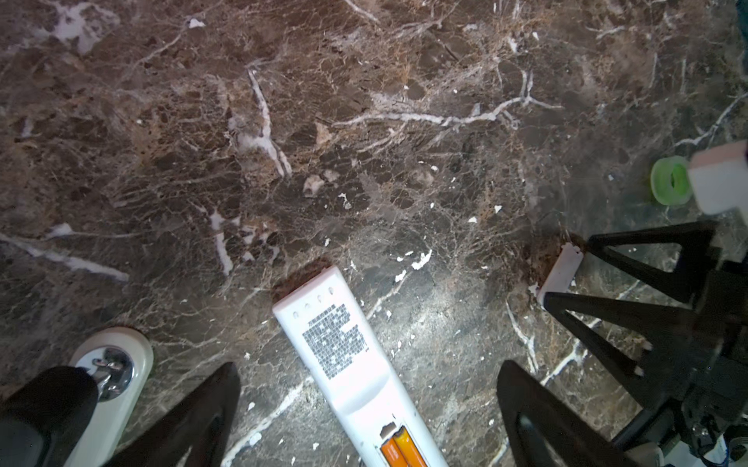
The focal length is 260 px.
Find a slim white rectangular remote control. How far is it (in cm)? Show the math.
Pixel: (323, 322)
Endpoints: (327, 400), (391, 365)
Apparent size = √((391 - 327)² + (400 - 365)²) = 73 px
Actual size ≈ 4.7 cm
Distance = focal length · actual size / apparent size = 260 · 4.7 / 73 = 16.7 cm
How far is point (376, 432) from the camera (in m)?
0.18
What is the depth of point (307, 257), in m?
0.19
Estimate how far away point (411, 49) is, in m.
0.21
